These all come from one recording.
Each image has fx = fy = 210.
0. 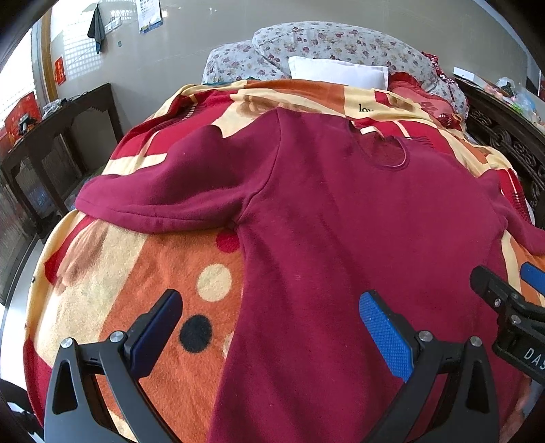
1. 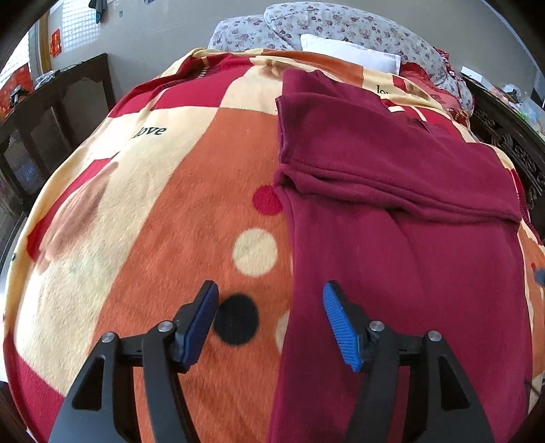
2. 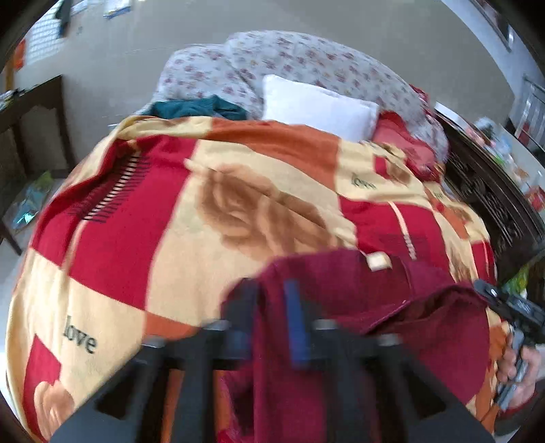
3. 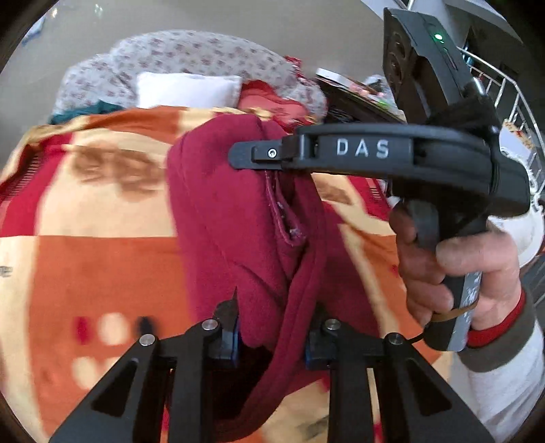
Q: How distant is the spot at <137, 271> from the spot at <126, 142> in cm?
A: 26.4 cm
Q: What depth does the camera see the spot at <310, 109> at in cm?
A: 97.1 cm
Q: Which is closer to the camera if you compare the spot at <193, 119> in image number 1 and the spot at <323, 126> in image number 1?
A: the spot at <323, 126> in image number 1
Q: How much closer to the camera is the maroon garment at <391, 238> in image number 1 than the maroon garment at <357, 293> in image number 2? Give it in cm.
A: 5.6 cm
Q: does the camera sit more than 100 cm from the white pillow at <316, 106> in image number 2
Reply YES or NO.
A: NO
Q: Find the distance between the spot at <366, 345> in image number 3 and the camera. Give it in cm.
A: 6.5 cm
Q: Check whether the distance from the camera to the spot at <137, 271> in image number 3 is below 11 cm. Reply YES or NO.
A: NO
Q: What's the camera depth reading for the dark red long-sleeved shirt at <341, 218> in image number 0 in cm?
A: 20.4 cm
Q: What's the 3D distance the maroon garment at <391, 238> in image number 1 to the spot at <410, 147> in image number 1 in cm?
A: 12.5 cm
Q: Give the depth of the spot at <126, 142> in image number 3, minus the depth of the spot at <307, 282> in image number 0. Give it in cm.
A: 14.2 cm
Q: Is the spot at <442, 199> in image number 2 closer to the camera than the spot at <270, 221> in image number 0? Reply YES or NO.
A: NO
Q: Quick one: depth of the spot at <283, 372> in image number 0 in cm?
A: 12.3 cm
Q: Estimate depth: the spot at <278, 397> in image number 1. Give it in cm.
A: 8.7 cm
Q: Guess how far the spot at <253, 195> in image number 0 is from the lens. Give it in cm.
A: 20.4 cm
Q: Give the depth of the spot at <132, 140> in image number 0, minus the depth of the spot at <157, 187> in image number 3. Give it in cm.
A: 6.7 cm
